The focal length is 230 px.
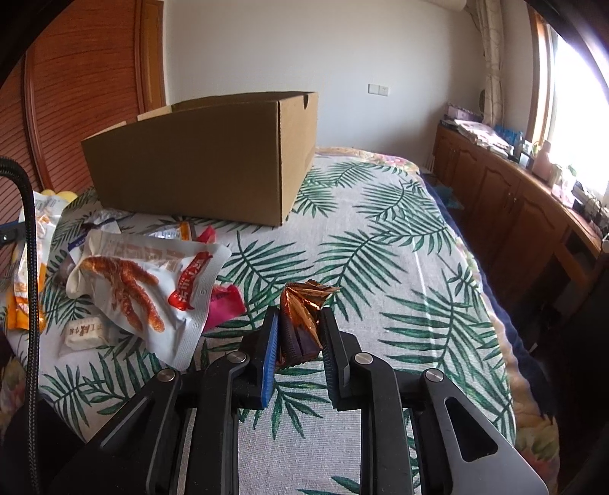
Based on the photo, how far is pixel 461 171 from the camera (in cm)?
133.0

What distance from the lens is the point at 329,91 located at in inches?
63.06

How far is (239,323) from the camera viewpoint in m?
0.15

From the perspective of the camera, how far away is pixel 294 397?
11.4cm

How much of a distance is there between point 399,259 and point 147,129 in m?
0.28

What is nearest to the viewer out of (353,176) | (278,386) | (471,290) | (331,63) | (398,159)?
(278,386)

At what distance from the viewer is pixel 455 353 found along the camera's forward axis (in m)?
0.13

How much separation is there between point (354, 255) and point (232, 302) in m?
0.11

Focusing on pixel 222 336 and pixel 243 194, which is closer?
pixel 222 336

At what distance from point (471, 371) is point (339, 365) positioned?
12.4 cm

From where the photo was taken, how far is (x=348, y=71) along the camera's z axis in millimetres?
1456

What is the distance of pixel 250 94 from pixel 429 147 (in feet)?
6.68

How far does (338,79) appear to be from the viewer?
4.974 ft

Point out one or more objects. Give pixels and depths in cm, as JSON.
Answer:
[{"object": "copper-foil snack", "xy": [301, 316], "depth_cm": 10.5}]

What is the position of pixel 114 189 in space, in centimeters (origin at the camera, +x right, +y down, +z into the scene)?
(-25.3, -8.6, 24.2)

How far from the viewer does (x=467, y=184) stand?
1275 mm

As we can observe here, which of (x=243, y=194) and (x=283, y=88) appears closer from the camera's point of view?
(x=243, y=194)

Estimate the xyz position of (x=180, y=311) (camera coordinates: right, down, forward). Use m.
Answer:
(-0.065, 0.033, 0.115)
